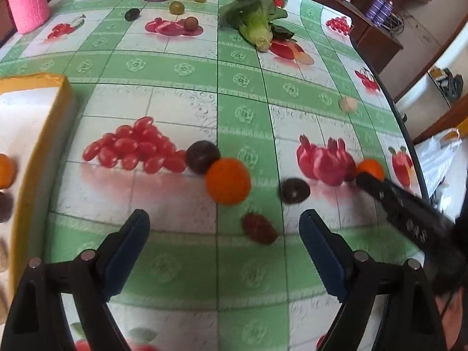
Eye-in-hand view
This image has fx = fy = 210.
Looking at the red date, how wide is it (metres)? Return JSON.
Answer:
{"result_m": 0.021}
From this vantage point, how far off is the red date (metres)? Return JSON.
Answer:
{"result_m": 0.148}
